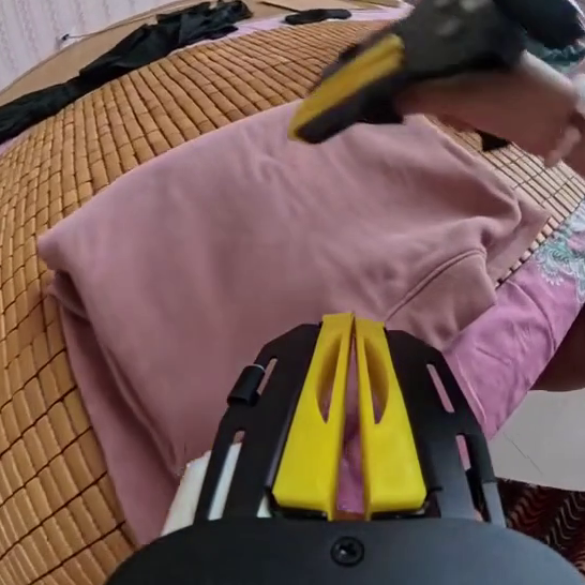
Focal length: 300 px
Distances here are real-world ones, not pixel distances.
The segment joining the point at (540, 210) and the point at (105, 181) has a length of 61.1 cm.
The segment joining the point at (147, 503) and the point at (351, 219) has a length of 32.4 cm.
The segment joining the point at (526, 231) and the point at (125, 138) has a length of 62.5 cm.
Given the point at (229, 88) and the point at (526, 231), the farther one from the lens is the point at (229, 88).
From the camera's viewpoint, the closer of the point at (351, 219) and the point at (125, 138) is the point at (351, 219).
